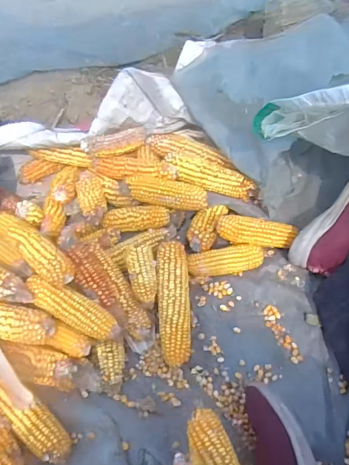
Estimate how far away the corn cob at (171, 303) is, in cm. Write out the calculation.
Endpoints: (170, 240), (177, 367)
Actual span ≈ 20.9 cm
Span in pixels = √((177 - 170)² + (367 - 240)²) = 127 px
Focal length ≈ 400 px
Depth = focal length × actual span / span in pixels = 400 × 20.9 / 127 = 65.8 cm
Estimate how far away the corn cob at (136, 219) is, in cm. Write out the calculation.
Endpoints: (102, 222), (170, 215)
Actual span ≈ 12.5 cm
Span in pixels = √((170 - 102)² + (222 - 215)²) = 68 px
Depth = focal length × actual span / span in pixels = 400 × 12.5 / 68 = 73.5 cm
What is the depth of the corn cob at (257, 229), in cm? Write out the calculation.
Endpoints: (216, 227), (295, 238)
Actual span ≈ 13.9 cm
Span in pixels = √((295 - 216)² + (238 - 227)²) = 80 px
Depth = focal length × actual span / span in pixels = 400 × 13.9 / 80 = 69.5 cm
